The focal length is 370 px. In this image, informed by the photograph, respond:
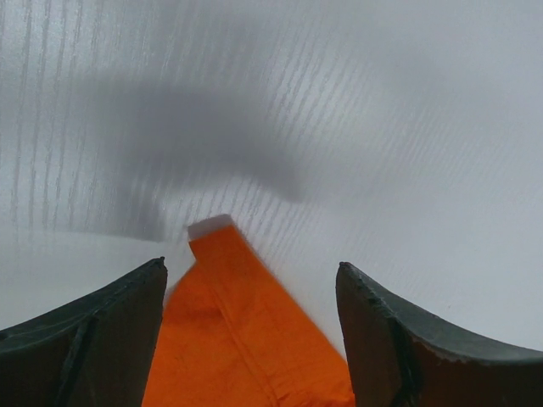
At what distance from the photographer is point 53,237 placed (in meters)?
0.147

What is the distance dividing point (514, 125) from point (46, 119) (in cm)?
20.2

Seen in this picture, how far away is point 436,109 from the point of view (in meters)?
0.160

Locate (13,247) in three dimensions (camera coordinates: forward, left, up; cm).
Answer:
(14.5, 10.4, -1.8)

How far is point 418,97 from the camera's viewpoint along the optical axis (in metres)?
0.155

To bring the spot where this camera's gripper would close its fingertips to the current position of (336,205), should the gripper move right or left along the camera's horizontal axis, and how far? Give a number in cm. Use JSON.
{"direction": "right", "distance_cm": 3.9}

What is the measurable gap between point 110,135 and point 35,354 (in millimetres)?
89

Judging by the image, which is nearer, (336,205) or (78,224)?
(78,224)

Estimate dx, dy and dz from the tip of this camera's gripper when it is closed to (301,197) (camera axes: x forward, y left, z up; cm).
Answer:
(1.8, -2.2, 2.8)

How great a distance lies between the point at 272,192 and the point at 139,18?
83 millimetres

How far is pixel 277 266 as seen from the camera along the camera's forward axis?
0.182m

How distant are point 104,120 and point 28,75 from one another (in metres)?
0.026

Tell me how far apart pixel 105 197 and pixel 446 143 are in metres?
0.153

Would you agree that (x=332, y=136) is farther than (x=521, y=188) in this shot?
No

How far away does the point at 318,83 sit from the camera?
0.467 ft

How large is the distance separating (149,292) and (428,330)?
8.8 cm

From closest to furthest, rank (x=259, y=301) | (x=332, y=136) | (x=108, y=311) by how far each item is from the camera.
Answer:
(x=108, y=311), (x=332, y=136), (x=259, y=301)

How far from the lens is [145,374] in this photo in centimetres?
12.1

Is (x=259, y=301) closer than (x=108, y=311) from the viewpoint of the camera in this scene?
No

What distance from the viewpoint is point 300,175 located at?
161 mm

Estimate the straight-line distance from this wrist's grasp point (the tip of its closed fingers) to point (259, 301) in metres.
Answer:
0.045

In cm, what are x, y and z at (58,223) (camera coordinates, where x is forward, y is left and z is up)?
(14.5, 8.5, -0.8)

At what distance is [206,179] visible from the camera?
5.94 inches

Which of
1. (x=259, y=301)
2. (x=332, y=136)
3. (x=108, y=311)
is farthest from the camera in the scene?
(x=259, y=301)

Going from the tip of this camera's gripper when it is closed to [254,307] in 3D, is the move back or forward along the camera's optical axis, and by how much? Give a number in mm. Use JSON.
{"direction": "forward", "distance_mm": 39}

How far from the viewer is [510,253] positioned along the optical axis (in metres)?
0.222

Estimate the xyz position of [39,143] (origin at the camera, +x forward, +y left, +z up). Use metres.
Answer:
(0.129, 0.083, 0.021)
